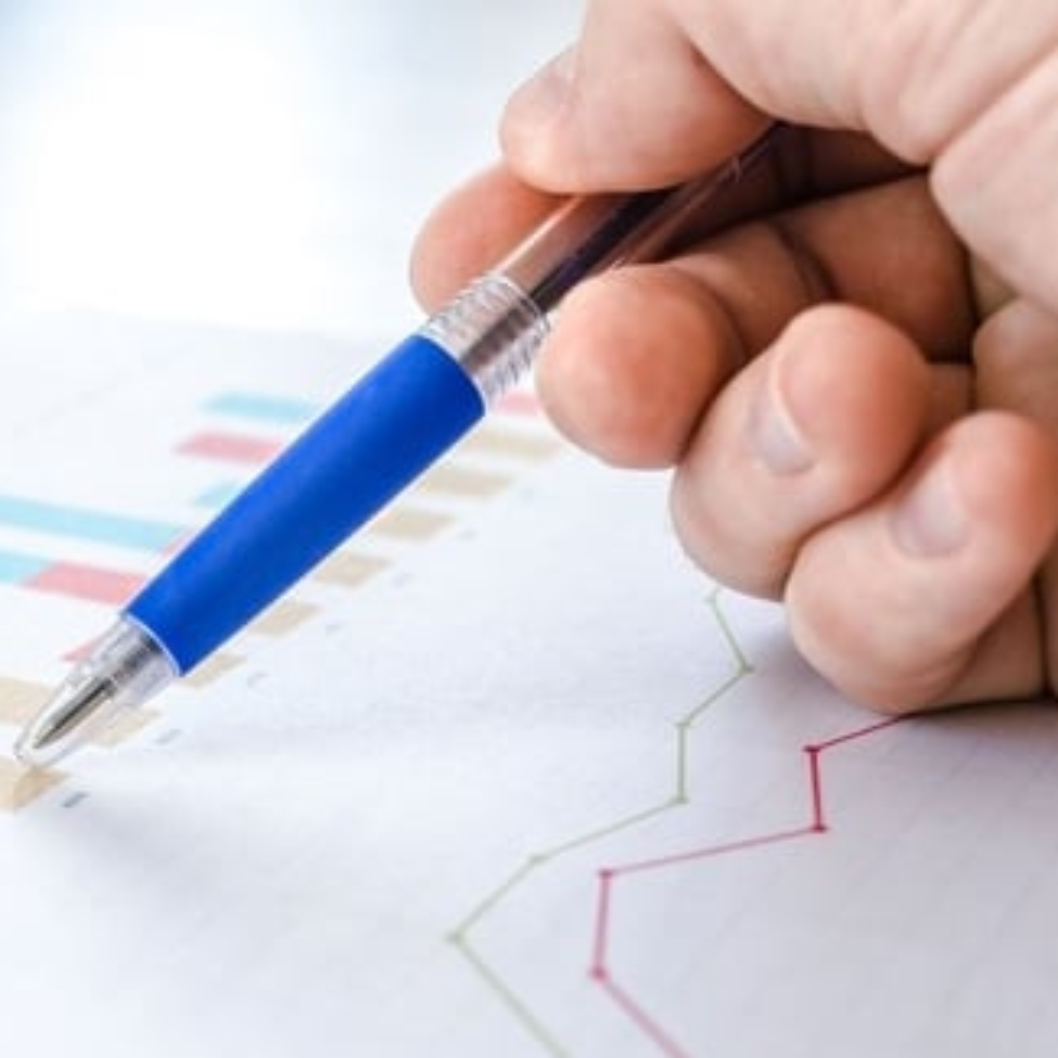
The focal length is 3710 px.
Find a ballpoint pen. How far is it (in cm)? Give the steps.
Pixel: (362, 454)
Edges: (17, 753), (779, 128)
Apparent span = sqrt((779 - 17)^2 + (753 - 128)^2) = 986 px
Real span ≈ 8.2 cm
Depth = focal length * real span / apparent span = 3710 * 8.2 / 986 = 30.9 cm
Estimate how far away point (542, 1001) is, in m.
0.262
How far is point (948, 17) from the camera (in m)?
0.290
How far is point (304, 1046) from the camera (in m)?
0.258
